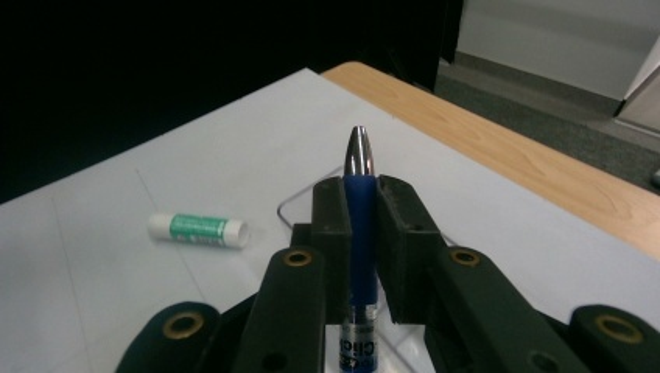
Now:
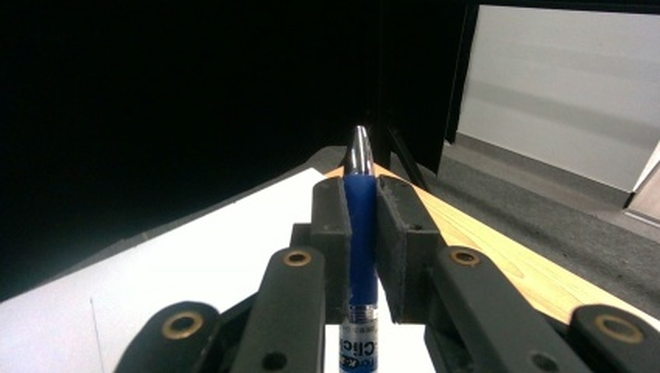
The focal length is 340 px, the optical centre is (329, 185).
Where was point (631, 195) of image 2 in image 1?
[622, 103]
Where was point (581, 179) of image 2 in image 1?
[575, 91]
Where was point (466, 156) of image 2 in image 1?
[464, 74]
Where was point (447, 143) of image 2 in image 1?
[445, 63]
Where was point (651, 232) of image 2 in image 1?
[636, 137]
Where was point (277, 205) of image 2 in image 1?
[278, 99]
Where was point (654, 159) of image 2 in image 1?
[650, 66]
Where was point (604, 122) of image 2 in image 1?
[603, 28]
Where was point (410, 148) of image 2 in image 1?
[407, 67]
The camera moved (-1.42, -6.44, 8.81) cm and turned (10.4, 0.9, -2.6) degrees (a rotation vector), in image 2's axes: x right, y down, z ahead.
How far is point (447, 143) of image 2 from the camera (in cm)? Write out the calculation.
In image 1: (445, 63)
Lens distortion: small
With the camera's turn undone = (445, 63) rotated by (-10.4, -0.9, 2.6) degrees = (438, 134)
Parallax in x = 438 - 447 = -9 px, too small to triangulate
Depth: about 184.6 cm
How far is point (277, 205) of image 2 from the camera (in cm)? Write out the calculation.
In image 1: (278, 99)
Lens distortion: small
With the camera's turn undone = (278, 99) rotated by (-10.4, -0.9, 2.6) degrees = (277, 160)
Parallax in y = 160 - 205 = -45 px
Pixels from centre = 160 - 185 = -25 px
Depth = (focal length * move down - pixels from centre * move ahead) / parallax = (340 * (-6.44) - (-25) * 8.81) / (-45) = (-2189.6 - (-220.25)) / (-45) = -1969.35 / (-45) = 43.8 cm
